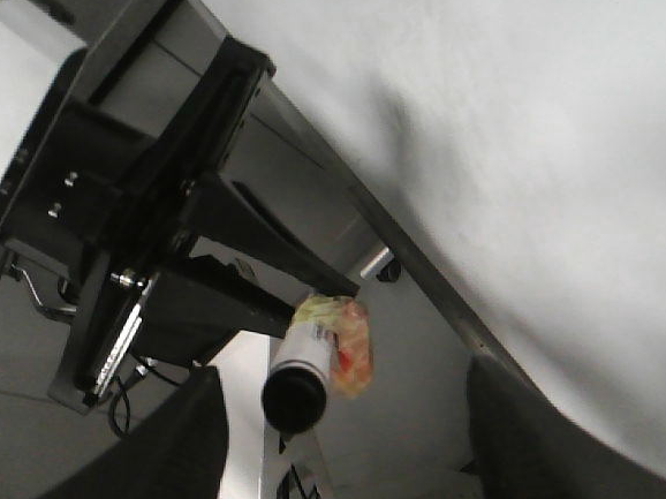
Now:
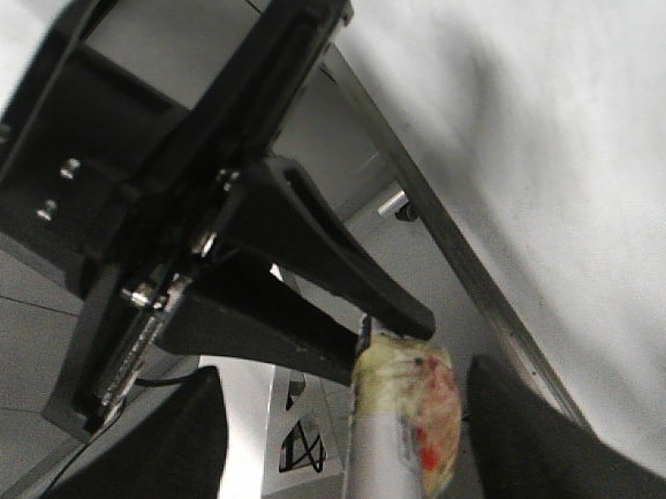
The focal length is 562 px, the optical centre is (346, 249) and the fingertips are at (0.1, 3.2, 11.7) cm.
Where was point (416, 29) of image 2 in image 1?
[347, 86]
